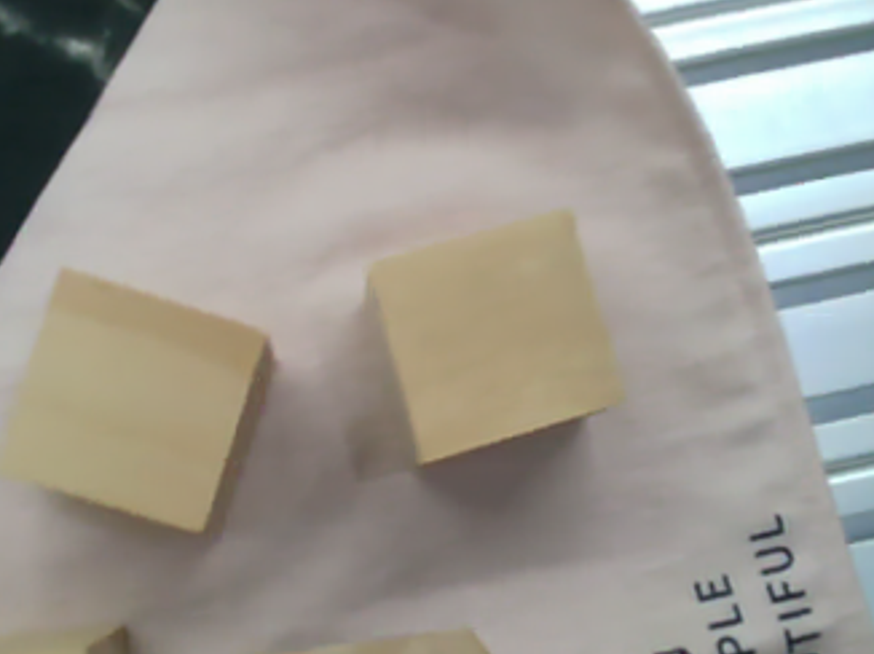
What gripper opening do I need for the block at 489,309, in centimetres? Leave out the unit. 6
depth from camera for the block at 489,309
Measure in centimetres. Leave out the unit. 34
